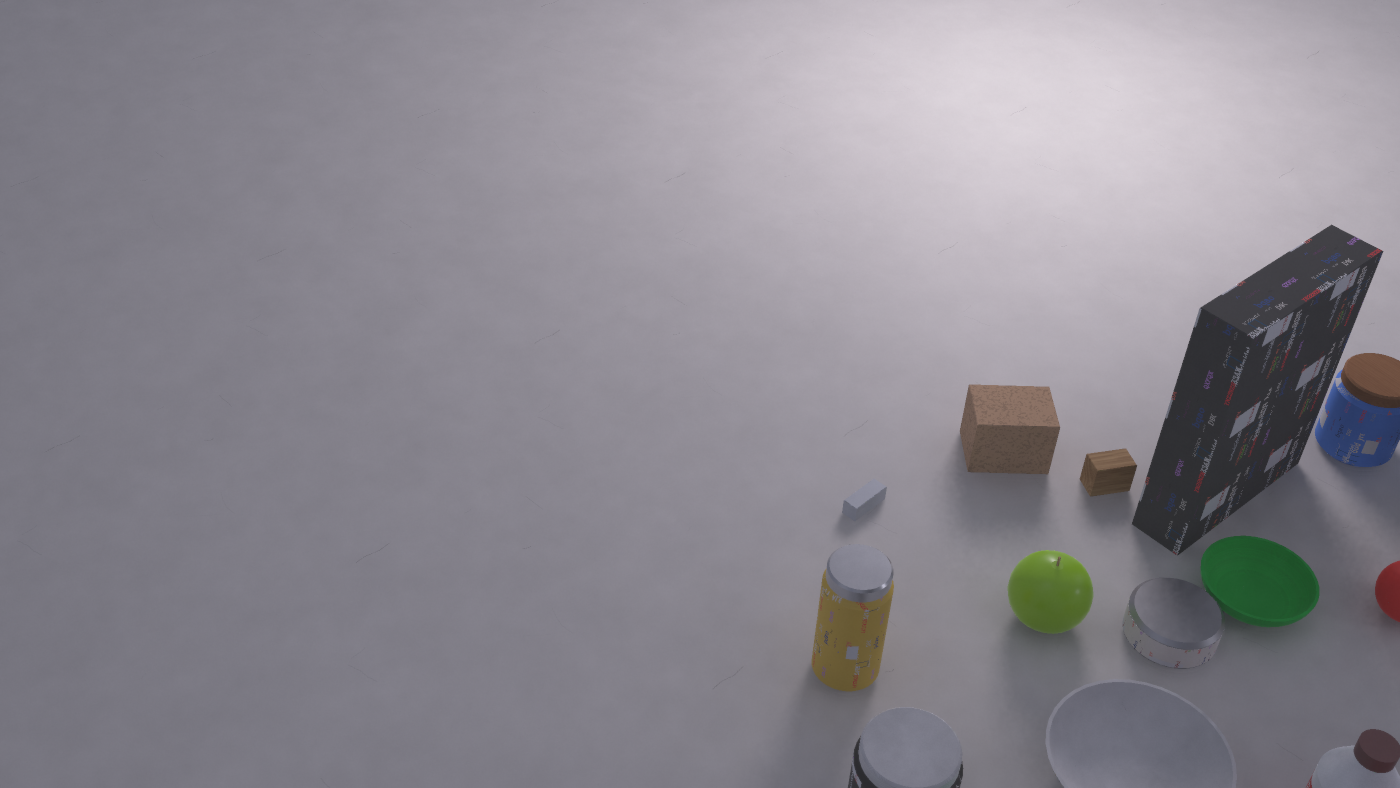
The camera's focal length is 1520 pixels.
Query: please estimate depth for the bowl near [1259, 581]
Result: 1.4 metres
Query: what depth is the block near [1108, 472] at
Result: 1.5 metres
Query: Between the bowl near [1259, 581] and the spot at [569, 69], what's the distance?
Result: 1.2 metres
